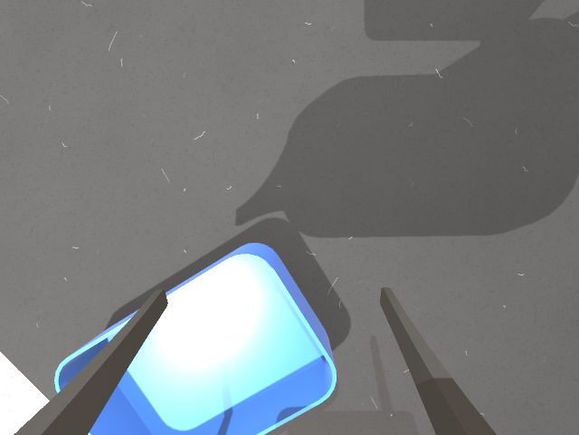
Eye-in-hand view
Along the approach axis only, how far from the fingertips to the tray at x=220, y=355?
3.0 cm
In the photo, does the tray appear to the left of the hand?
yes
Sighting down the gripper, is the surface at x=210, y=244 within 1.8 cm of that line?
no
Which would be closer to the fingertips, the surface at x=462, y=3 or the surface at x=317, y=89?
the surface at x=317, y=89
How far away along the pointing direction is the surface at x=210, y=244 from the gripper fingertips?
5.3 cm
